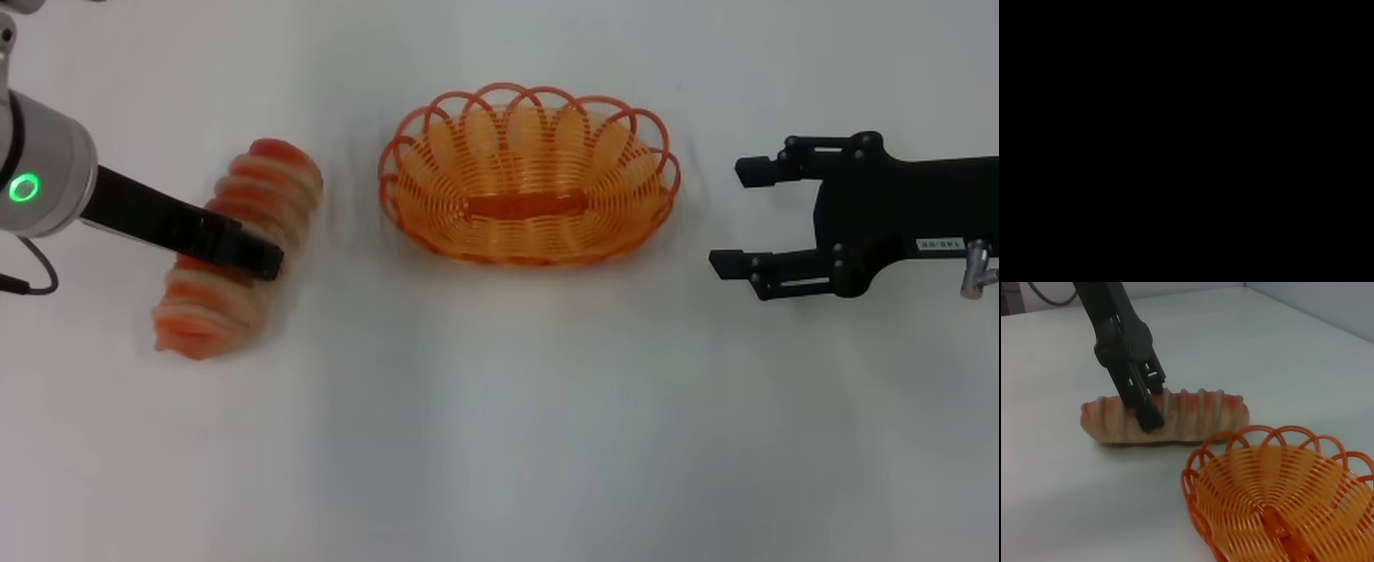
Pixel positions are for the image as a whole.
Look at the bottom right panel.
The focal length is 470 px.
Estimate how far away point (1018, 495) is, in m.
0.362
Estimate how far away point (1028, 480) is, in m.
0.379
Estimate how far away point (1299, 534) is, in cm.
30.2
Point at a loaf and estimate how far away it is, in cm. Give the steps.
Position in the image: (1203, 411)
Edges: (1080, 420), (1248, 412)
Span in pixels = √((1248 - 1080)² + (420 - 412)²) = 168 px
Actual span ≈ 14.4 cm
Depth = focal length · actual span / span in pixels = 470 · 14.4 / 168 = 40.3 cm
